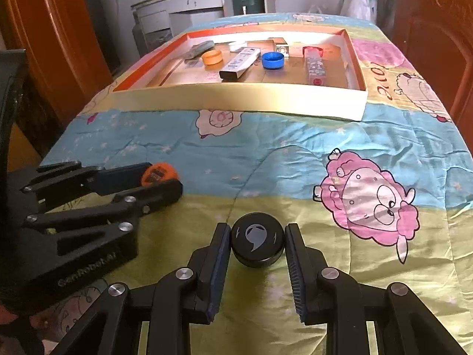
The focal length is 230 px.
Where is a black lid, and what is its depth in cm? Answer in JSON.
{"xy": [256, 235], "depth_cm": 11.7}
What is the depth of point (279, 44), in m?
0.288
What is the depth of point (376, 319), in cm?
6.1
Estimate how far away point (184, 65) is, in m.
0.317
